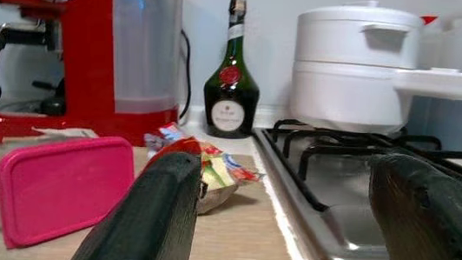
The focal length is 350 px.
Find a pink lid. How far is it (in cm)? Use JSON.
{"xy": [58, 189], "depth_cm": 24.3}
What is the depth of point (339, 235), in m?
0.251
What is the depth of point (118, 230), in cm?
6.2
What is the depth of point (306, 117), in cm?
53.3
